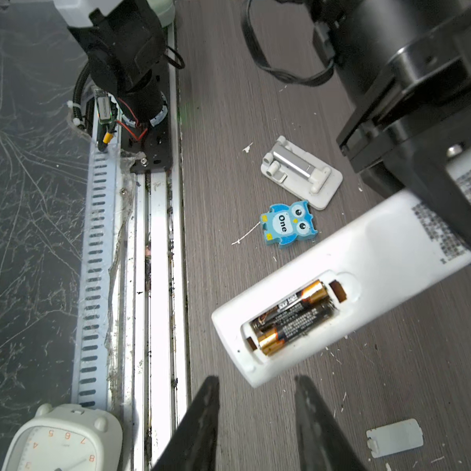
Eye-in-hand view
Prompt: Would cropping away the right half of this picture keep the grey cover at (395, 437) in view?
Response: no

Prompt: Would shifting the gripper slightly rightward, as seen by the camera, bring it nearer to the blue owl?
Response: yes

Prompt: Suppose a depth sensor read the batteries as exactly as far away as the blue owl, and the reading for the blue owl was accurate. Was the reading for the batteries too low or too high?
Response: too high

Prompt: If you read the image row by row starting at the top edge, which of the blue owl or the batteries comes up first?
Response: the blue owl

